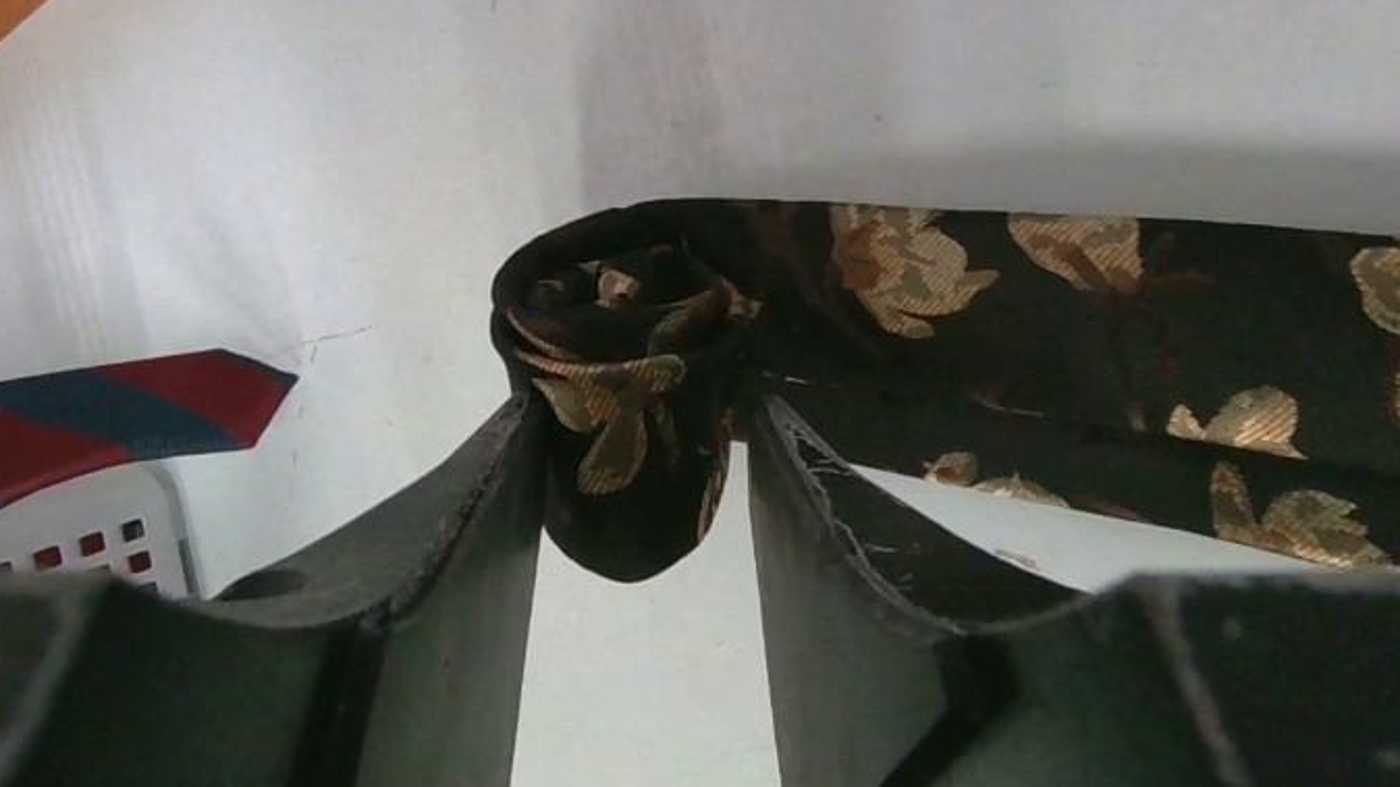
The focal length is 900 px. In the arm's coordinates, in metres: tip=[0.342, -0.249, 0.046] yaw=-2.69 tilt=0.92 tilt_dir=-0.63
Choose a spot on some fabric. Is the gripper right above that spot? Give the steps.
Fabric: at (1245, 385)
Spot straight below the gripper: (646, 415)
Offset right in the picture ≈ 0.085 m
Offset up in the picture ≈ 0.010 m
Picture right, in the arm's axes = (cos(yaw), sin(yaw)) = (cos(-2.69), sin(-2.69)) = (-0.900, -0.436)
Picture up, in the arm's axes = (-sin(yaw), cos(yaw)) = (0.436, -0.900)
Move = offset right * picture right + offset up * picture up = 0.085 * (-0.900, -0.436) + 0.010 * (0.436, -0.900) = (-0.072, -0.046) m
New position = tip + move = (0.342, -0.249) + (-0.072, -0.046) = (0.270, -0.295) m
Distance to move = sqrt((-0.072)^2 + (-0.046)^2) = 0.085 m
Lined up (within 0.02 m)? 0.085 >= 0.02, so no
